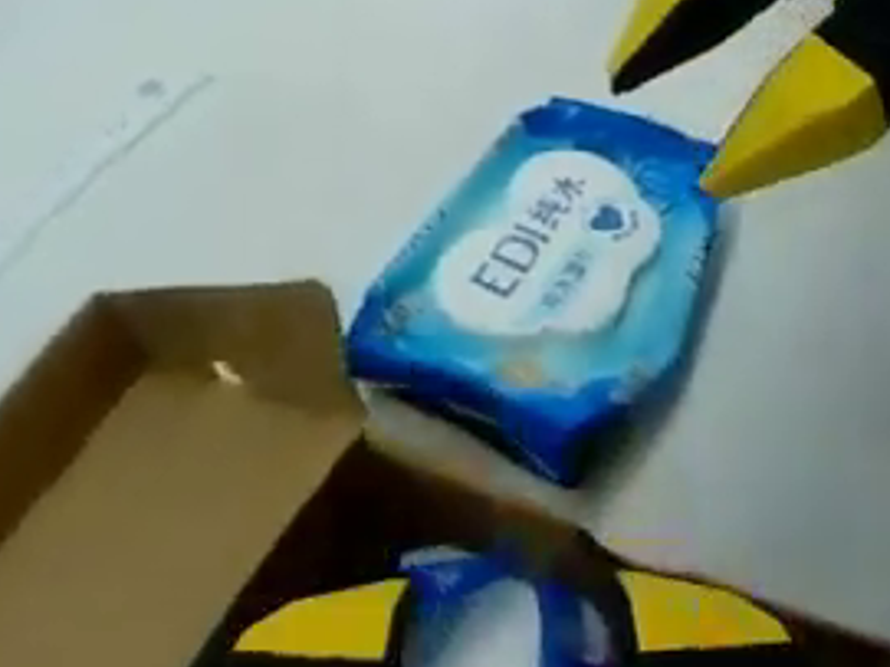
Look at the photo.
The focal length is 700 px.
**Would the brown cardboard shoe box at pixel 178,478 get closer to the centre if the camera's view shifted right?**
no

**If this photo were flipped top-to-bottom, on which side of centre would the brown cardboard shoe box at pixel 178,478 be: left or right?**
left

